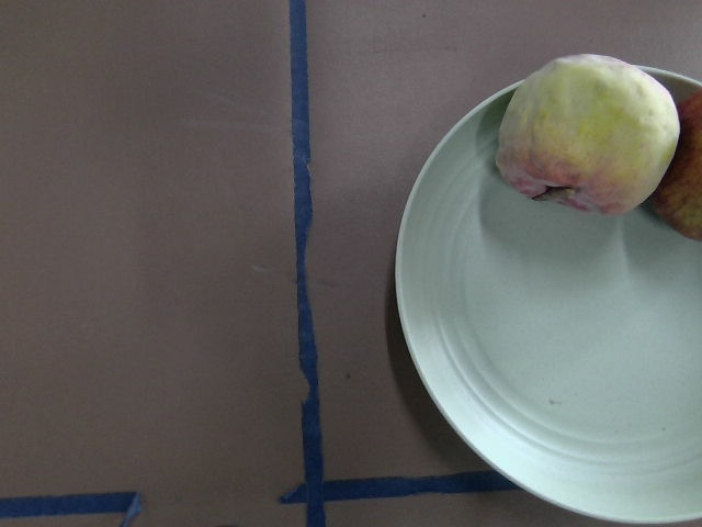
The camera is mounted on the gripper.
The depth of the spot at pixel 521,430 is 0.253 m.
The depth of the spot at pixel 146,253 is 0.283 m.
The depth of the spot at pixel 359,351 is 0.274 m.
The depth of the spot at pixel 643,138 is 0.210 m.
The depth of the spot at pixel 380,469 is 0.265 m.
The depth of the spot at pixel 405,99 is 0.296 m.
The straight-line distance between the spot at pixel 521,430 and the spot at pixel 146,253 is 0.220 m.
distance from the spot at pixel 380,469 to the spot at pixel 359,351 is roughly 0.061 m
